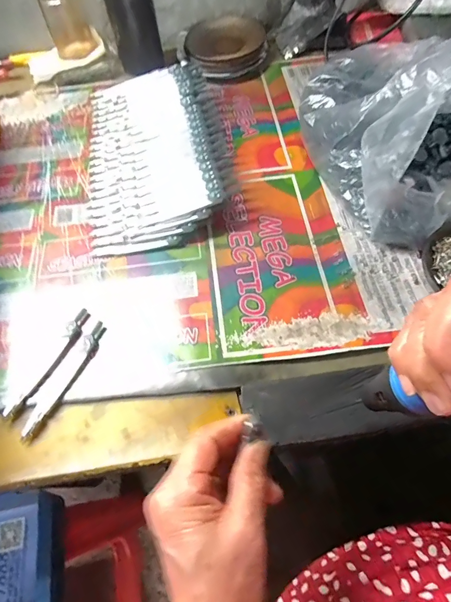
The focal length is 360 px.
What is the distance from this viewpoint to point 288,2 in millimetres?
535

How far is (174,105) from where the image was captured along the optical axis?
17.80 inches

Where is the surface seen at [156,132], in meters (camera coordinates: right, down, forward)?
(-0.084, -0.205, 0.443)

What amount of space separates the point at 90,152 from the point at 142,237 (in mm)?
173

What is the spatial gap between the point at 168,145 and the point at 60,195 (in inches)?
5.53

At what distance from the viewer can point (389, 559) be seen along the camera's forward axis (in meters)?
0.29

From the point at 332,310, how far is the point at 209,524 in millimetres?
210

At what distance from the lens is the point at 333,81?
44.1 cm

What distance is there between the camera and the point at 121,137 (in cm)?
45.6

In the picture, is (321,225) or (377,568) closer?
(377,568)

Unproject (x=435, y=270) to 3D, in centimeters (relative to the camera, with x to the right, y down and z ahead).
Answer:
(19.7, -2.8, 34.1)

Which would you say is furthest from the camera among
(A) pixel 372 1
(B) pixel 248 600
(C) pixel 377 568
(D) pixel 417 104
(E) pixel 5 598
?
(A) pixel 372 1

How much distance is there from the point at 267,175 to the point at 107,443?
32.9 centimetres

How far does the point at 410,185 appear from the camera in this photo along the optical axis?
415 mm

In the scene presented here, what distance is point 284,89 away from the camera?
517 millimetres

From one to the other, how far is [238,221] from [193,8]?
0.40m

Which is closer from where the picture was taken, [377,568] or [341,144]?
[377,568]

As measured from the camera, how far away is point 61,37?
21.10 inches

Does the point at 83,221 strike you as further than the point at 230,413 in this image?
Yes

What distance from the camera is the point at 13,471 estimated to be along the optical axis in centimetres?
27.8

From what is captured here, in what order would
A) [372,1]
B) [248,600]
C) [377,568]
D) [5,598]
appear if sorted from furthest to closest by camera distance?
[372,1]
[5,598]
[377,568]
[248,600]

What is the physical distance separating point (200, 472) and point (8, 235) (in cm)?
34.1

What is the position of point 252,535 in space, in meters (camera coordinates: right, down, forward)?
(0.015, 0.129, 0.201)
